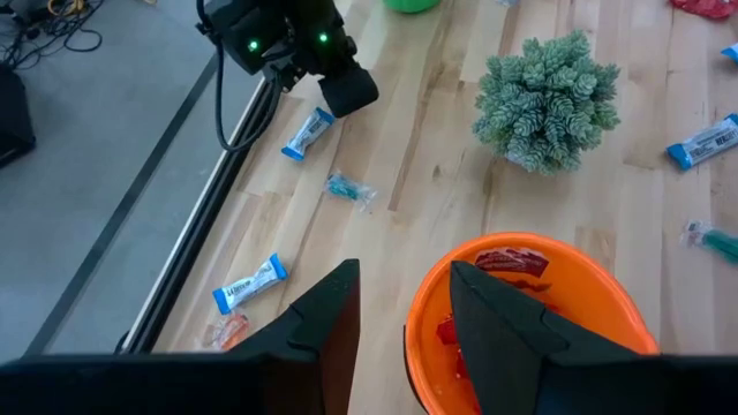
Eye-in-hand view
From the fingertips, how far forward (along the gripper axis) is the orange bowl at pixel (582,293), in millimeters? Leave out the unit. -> 163
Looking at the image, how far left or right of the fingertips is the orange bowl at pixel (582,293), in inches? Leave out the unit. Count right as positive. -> 6.3
